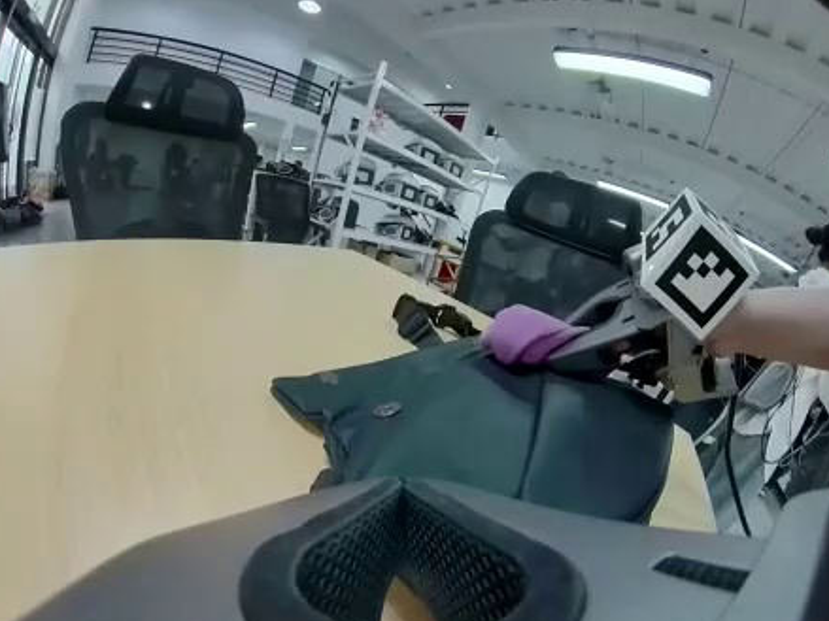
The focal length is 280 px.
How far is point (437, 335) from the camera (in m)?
0.381
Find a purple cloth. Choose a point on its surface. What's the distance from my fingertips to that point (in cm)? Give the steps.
Where the fingertips would meet: pixel (419, 473), depth ≈ 11.0 cm
Purple cloth: pixel (522, 333), depth ≈ 26.4 cm
Ahead = object depth − fingertip depth = 26.4 − 11.0 = 15.4 cm
Right of the fingertips ≈ 11.1 cm
Down from the fingertips ≈ -6.2 cm
Distance = √(ahead² + right² + down²) = √(15.4² + 11.1² + (-6.2)²) = 20.0 cm
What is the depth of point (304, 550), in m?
0.061
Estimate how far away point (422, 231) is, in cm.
307.9
